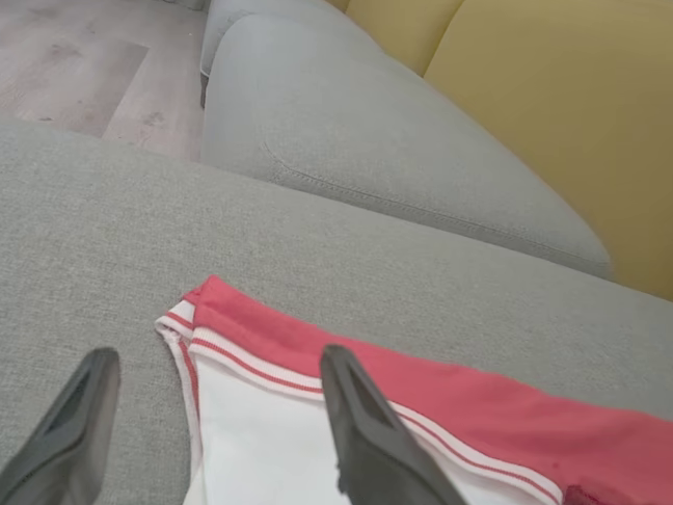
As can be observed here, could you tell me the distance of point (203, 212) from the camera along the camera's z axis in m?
0.34

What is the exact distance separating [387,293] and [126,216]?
0.17 meters

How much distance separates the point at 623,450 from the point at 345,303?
0.511ft

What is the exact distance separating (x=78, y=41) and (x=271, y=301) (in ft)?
6.84

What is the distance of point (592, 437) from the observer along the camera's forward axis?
269 millimetres

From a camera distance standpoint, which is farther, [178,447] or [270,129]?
[270,129]

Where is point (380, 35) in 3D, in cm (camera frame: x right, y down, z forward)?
(15.1, -82.2, 213.6)

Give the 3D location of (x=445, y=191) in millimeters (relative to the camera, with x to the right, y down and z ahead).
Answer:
(133, -75, 713)

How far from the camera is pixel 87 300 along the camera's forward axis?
22.2 cm

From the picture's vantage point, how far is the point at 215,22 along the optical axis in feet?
5.81

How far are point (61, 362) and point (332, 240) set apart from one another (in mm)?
224

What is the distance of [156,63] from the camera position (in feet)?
6.65

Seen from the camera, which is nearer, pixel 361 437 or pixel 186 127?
pixel 361 437

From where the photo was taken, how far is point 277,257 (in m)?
0.32

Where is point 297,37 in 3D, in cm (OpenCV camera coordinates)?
(-9.4, -48.4, 122.4)

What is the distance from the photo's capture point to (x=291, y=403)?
21.4 cm

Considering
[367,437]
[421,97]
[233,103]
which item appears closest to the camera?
[367,437]

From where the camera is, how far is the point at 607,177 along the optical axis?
95.5 centimetres

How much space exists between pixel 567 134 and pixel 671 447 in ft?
2.88

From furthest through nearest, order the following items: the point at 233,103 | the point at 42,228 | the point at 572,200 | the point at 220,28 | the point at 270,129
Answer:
1. the point at 220,28
2. the point at 572,200
3. the point at 233,103
4. the point at 270,129
5. the point at 42,228

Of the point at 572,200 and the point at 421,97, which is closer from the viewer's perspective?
the point at 572,200

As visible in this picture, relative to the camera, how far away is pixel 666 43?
3.128 feet

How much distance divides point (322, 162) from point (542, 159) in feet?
2.01
